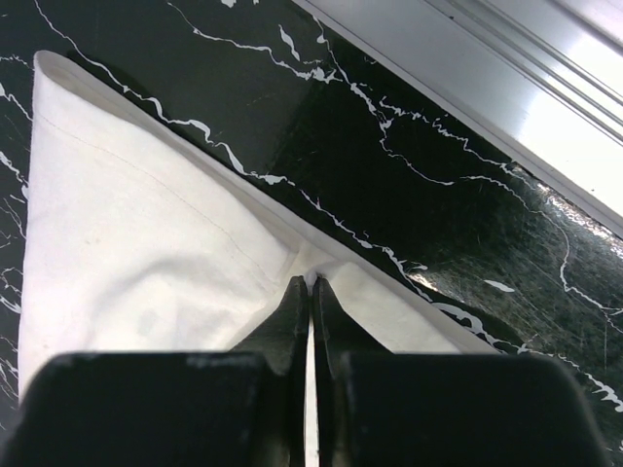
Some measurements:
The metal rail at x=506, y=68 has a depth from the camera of 10.8 cm.
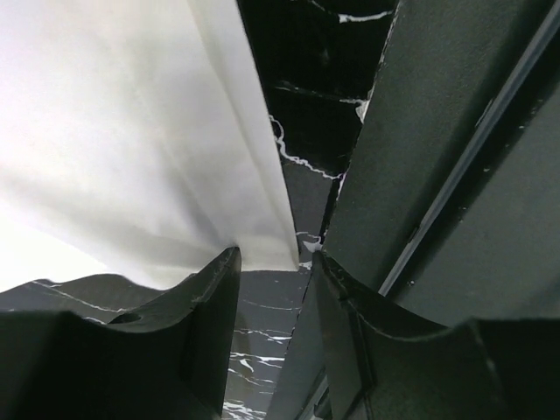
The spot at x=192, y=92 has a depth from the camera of 9.9 cm.
